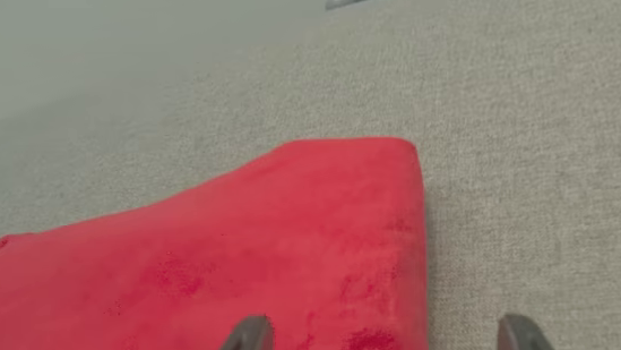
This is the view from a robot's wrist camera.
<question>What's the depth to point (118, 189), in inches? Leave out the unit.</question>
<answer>11.7</answer>
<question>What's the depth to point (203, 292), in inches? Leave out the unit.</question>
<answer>6.4</answer>
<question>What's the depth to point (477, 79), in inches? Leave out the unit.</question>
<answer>9.4</answer>
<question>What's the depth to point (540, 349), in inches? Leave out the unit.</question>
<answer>3.4</answer>
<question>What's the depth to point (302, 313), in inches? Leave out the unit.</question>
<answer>5.6</answer>
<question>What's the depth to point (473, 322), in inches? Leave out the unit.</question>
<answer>6.0</answer>
